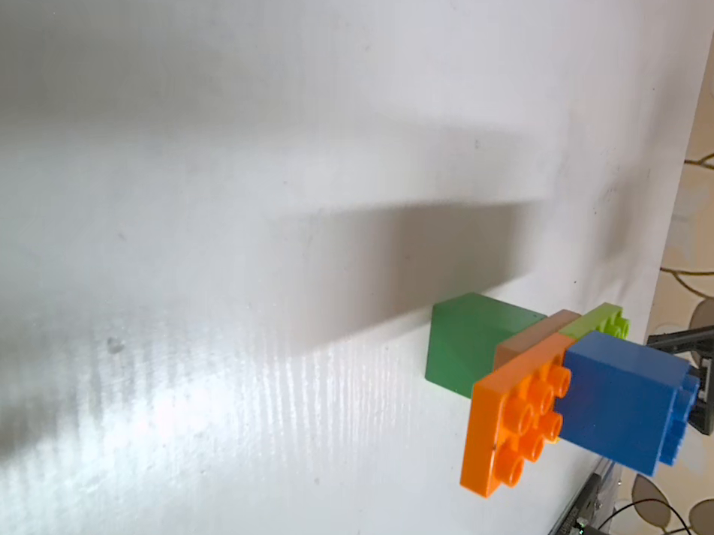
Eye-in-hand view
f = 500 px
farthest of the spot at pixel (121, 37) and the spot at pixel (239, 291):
the spot at pixel (239, 291)
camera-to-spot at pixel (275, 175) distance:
13.4 centimetres
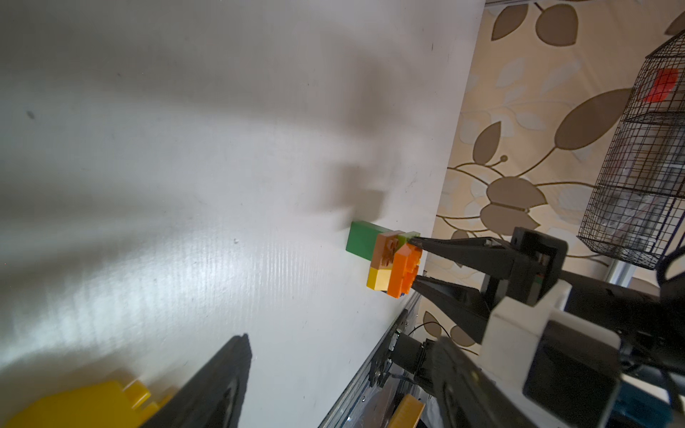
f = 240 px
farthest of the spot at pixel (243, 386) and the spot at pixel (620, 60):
the spot at pixel (620, 60)
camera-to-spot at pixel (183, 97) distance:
10.2 centimetres
